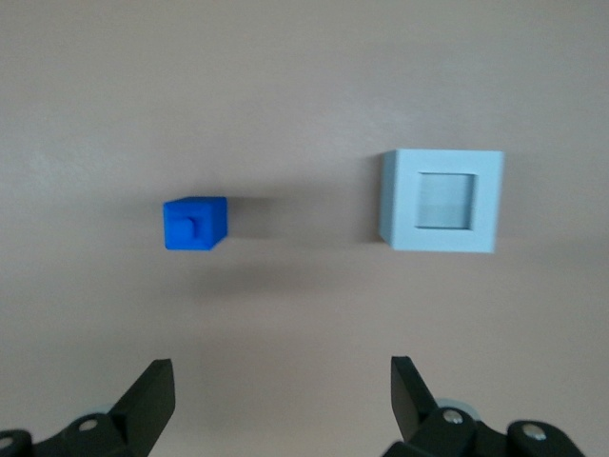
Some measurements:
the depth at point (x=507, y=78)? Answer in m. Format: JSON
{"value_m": 0.383}
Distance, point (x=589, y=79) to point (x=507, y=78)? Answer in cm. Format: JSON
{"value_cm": 8.5}
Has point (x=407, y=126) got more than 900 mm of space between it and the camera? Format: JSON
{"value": false}
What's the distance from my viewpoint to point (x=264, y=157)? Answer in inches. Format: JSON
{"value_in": 15.9}
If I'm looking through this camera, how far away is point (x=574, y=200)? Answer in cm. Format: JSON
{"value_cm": 40.1}
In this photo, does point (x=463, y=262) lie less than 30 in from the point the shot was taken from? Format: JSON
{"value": true}
